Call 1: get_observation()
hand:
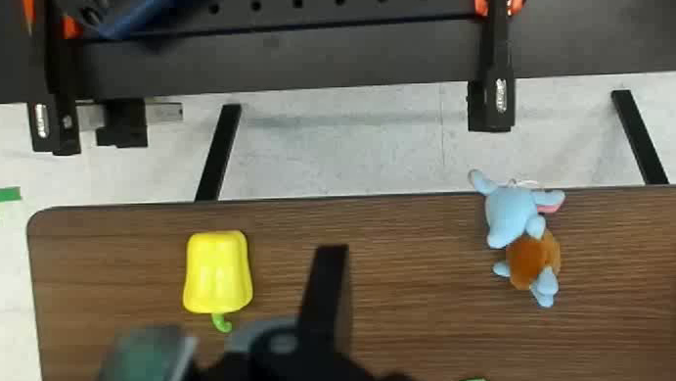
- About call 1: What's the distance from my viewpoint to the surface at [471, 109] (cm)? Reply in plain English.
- Close to 48.8 cm.
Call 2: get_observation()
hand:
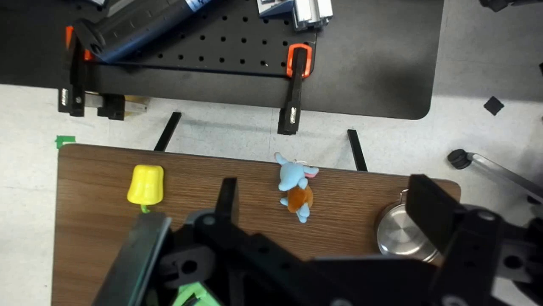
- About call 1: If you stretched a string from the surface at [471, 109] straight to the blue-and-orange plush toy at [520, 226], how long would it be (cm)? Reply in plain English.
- About 9.4 cm apart.
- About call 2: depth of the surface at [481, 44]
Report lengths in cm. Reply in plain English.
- The surface at [481, 44] sits about 125.1 cm away.
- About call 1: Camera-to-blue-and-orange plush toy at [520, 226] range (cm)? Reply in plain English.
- Estimated at 50.9 cm.
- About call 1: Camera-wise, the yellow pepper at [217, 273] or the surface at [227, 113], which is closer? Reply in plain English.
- The yellow pepper at [217, 273] is closer.
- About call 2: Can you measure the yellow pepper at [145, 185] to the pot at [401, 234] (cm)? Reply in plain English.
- roughly 40.1 cm
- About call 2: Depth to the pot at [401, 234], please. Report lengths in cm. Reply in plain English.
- Approximately 49.4 cm.
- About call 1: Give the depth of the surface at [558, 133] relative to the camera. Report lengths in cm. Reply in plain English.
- Close to 127.0 cm.
